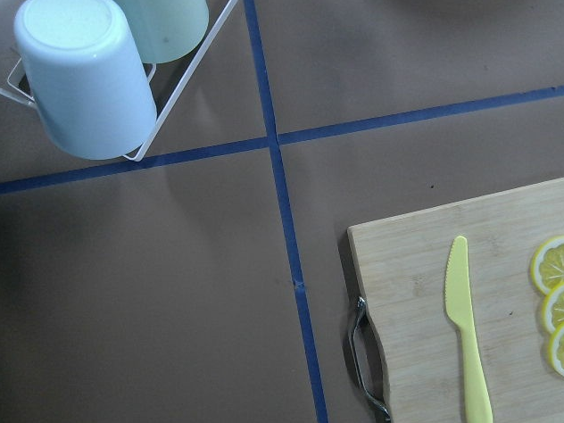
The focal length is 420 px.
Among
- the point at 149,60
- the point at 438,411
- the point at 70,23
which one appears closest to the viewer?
the point at 70,23

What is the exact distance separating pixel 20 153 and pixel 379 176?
0.329 meters

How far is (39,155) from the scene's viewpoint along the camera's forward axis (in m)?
0.377

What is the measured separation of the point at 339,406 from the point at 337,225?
16.5 cm

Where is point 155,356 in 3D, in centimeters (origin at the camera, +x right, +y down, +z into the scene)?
(-11.4, 13.1, 37.5)

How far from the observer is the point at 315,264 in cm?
38.0

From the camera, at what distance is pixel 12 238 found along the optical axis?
375mm

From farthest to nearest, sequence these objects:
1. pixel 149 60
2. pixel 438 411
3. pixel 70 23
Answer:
pixel 438 411 > pixel 149 60 > pixel 70 23

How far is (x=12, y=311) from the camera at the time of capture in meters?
0.373

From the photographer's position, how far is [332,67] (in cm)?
38.4

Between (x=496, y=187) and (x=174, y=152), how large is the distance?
0.980ft

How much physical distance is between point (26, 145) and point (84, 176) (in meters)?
0.060

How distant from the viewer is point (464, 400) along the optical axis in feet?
1.204

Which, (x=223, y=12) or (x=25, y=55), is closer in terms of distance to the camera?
(x=25, y=55)

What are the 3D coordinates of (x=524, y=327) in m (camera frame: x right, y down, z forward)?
(0.217, 0.104, 0.369)

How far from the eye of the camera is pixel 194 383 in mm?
375

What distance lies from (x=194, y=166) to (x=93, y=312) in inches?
6.33

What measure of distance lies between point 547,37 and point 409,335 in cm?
30.7

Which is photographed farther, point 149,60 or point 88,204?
point 88,204

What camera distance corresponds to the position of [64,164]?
1.238 ft

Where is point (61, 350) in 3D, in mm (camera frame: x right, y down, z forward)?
(-199, 125, 373)

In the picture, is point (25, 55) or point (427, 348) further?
point (427, 348)

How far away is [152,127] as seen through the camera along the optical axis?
0.961 ft
